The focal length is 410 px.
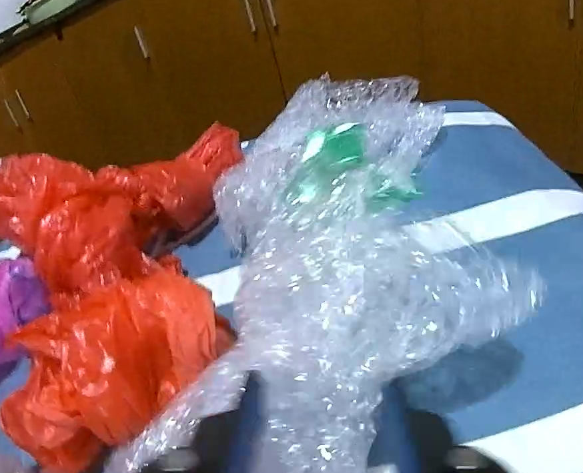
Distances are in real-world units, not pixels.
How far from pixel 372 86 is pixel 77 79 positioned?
4.399ft

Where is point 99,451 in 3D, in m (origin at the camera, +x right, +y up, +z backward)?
(-0.089, -0.093, -0.151)

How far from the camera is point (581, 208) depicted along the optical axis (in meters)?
0.20

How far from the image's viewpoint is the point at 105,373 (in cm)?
13.5

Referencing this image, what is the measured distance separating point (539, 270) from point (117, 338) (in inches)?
7.72

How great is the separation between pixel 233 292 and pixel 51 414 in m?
0.12

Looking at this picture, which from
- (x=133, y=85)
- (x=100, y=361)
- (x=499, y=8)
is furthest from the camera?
(x=133, y=85)

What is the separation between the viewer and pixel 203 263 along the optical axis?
0.25m

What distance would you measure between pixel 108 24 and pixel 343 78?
764 millimetres

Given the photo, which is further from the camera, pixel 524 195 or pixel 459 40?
pixel 459 40

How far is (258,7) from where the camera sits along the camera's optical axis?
926mm

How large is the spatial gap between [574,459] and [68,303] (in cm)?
24.7

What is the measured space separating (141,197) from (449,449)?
0.730 feet

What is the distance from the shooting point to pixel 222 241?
26.7 centimetres

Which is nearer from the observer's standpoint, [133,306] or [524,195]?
[133,306]

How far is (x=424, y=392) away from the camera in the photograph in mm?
153

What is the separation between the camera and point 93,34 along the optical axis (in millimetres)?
1115

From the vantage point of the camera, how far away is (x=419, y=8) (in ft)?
2.63

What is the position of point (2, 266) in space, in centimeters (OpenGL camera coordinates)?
(-19.5, -1.4, -22.5)

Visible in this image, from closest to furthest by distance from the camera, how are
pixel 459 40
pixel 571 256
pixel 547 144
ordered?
pixel 571 256 → pixel 459 40 → pixel 547 144

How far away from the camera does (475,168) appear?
257 mm

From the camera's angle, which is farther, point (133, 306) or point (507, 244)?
point (507, 244)

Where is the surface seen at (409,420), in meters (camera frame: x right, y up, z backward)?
(0.028, -0.044, -0.089)
